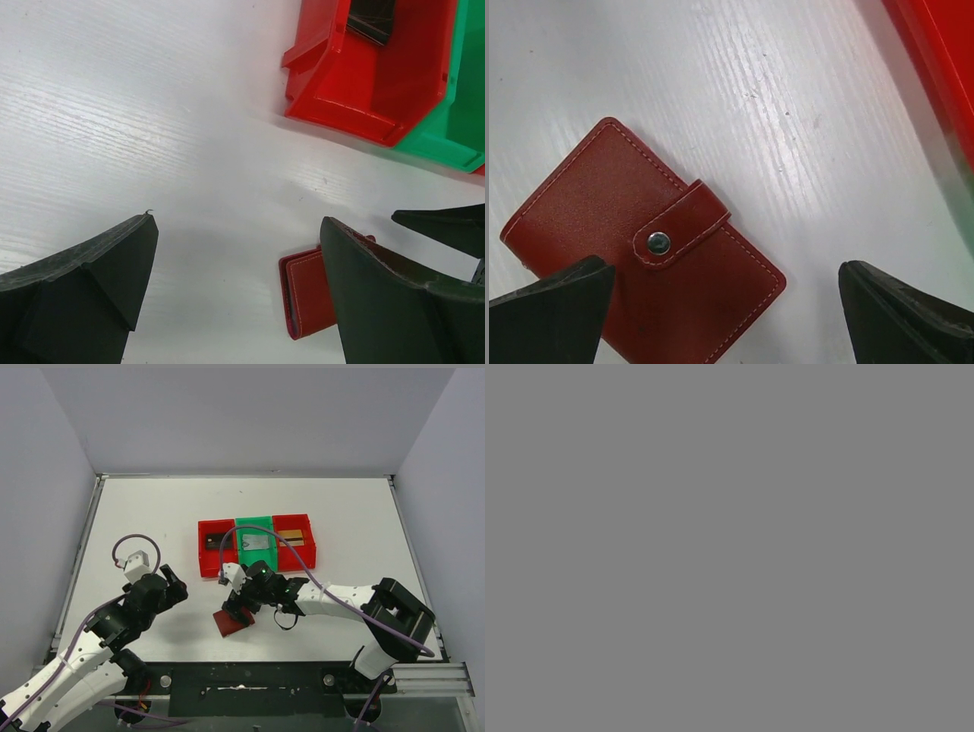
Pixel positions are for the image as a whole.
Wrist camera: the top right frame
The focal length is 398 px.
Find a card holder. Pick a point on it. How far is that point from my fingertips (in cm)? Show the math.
Where the fingertips would meet: at (724, 268), depth: about 14.9 cm
Card holder: at (638, 263), depth: about 16.6 cm
Forward = object depth - fingertip depth = 16.6 - 14.9 = 1.7 cm
Right of the fingertips: about -3.6 cm
Down from the fingertips: about 0.0 cm
Distance = sqrt(forward^2 + right^2 + down^2) = sqrt(1.7^2 + (-3.6)^2 + 0.0^2) = 4.0 cm
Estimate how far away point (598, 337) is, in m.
0.137
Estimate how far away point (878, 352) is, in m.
0.111
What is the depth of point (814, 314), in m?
0.186
